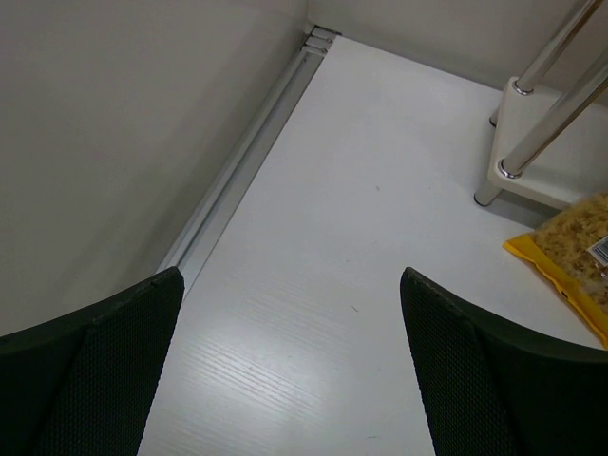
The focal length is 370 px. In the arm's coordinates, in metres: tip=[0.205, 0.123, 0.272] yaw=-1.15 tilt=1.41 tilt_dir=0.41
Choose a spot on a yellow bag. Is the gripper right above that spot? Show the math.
Yellow bag: pixel (566, 249)
Spot straight below the gripper: (275, 378)
Offset right in the picture ~ 0.324 m
Offset up in the picture ~ 0.137 m
Picture right, in the arm's axes = (cos(yaw), sin(yaw)) = (cos(-1.15), sin(-1.15)) = (0.408, -0.913)
Picture up, in the arm's axes = (-sin(yaw), cos(yaw)) = (0.913, 0.408)
Move = offset right * picture right + offset up * picture up = 0.324 * (0.408, -0.913) + 0.137 * (0.913, 0.408) = (0.257, -0.240) m
Goal = tip + move = (0.205, 0.123) + (0.257, -0.240) = (0.462, -0.117) m
Distance to move = sqrt(0.257**2 + (-0.240)**2) = 0.352 m
Lined up (within 0.02 m)? 0.352 >= 0.02, so no
